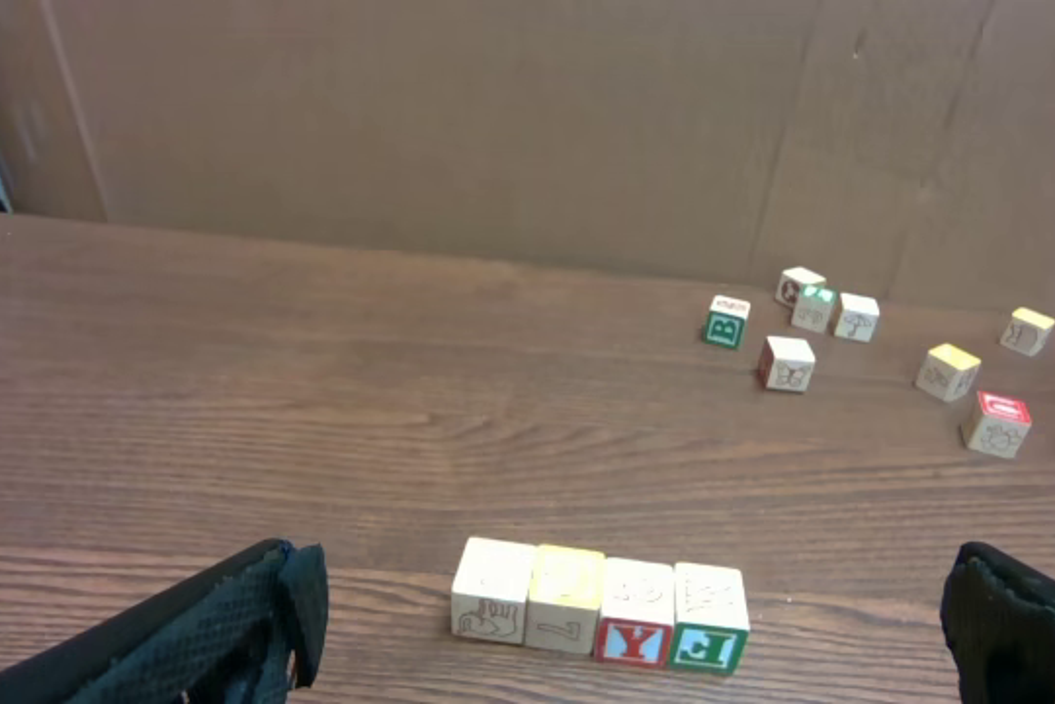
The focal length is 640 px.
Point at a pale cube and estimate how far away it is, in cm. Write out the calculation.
Position in the image: (948, 370)
Endpoints: (936, 395), (960, 348)
Span in the image = √((960 - 936)² + (395 - 348)²) = 53 px
True span ≈ 4.1 cm
Distance from the camera = focal length × true span / span in the image = 640 × 4.1 / 53 = 49.5 cm
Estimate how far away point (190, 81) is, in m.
0.567
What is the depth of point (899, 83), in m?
0.540
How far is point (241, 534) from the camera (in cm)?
30.0
